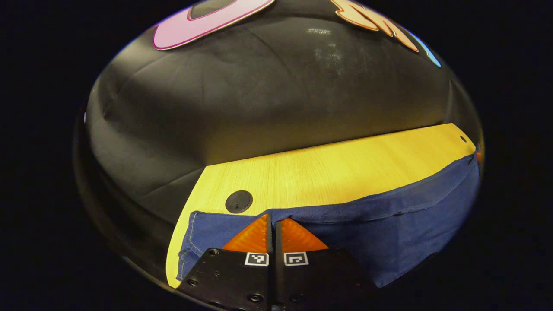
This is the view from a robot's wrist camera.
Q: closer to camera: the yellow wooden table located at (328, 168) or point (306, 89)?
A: point (306, 89)
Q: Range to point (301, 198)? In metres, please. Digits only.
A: 0.218
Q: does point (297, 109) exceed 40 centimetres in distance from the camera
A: No.
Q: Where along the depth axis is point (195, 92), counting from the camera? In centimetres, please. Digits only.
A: 20.1
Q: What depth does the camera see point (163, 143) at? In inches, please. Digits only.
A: 10.3
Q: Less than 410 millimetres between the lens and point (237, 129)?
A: Yes.
